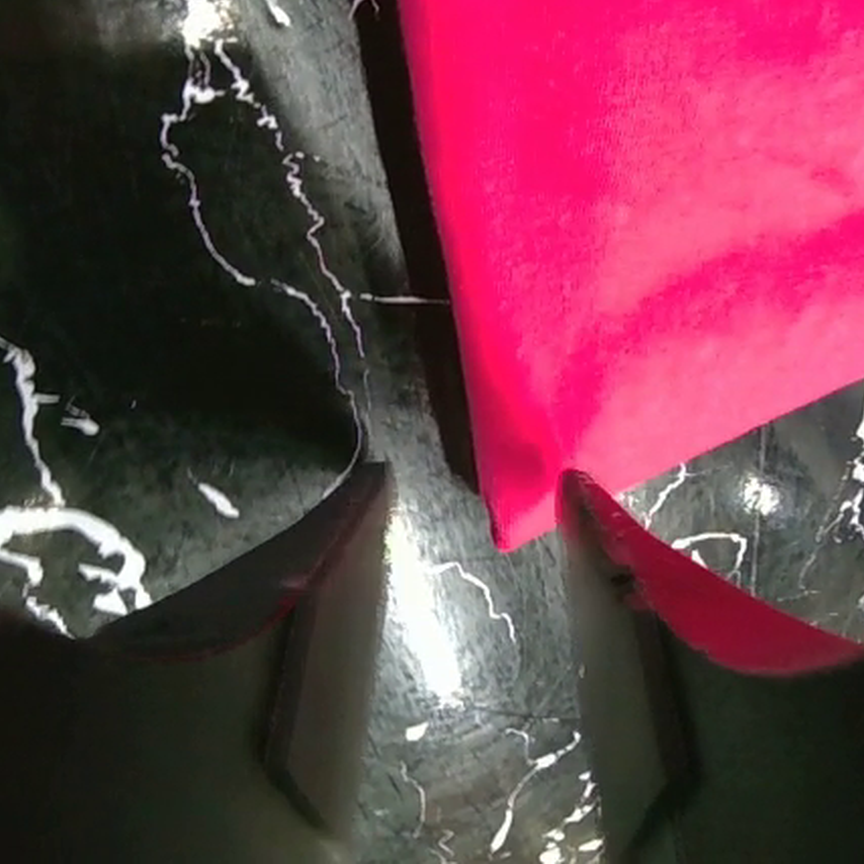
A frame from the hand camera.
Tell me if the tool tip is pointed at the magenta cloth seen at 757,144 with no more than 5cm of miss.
Nope.
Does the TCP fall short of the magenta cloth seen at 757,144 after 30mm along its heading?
Yep.
